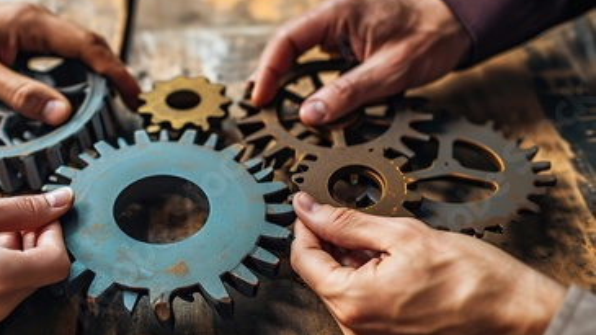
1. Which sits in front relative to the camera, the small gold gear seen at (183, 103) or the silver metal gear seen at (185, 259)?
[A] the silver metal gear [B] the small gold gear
[A] the silver metal gear
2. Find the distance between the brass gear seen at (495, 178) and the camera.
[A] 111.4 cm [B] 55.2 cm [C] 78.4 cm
[C] 78.4 cm
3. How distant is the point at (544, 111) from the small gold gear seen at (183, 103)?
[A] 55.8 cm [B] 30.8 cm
[B] 30.8 cm
